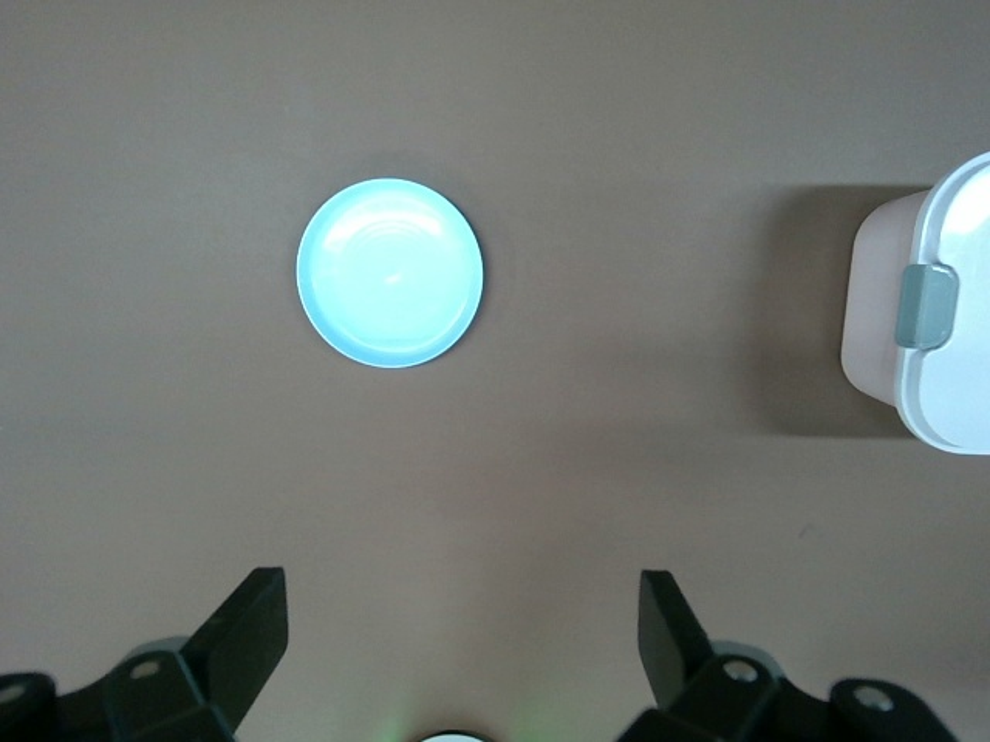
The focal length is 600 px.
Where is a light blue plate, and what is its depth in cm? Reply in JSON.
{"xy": [390, 255], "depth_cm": 60.3}
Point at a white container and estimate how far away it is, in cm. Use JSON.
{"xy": [916, 336], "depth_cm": 46.1}
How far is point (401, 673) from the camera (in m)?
0.689
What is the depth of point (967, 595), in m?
0.666
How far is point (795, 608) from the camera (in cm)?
67.1
